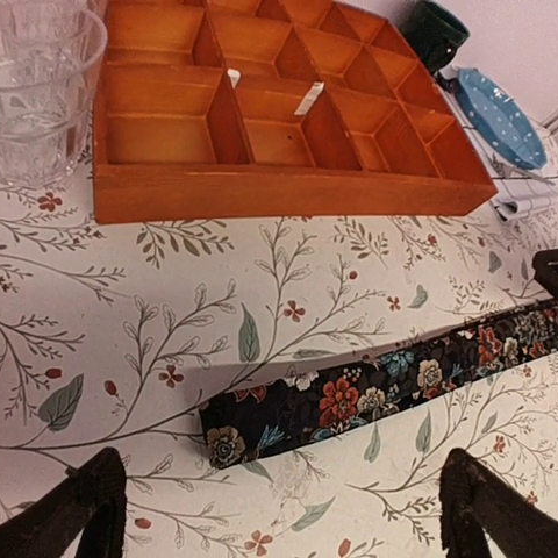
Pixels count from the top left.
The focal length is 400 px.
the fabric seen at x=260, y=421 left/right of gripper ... left
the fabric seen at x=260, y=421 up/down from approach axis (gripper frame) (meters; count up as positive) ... -0.06
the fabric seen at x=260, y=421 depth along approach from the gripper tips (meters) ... 0.08
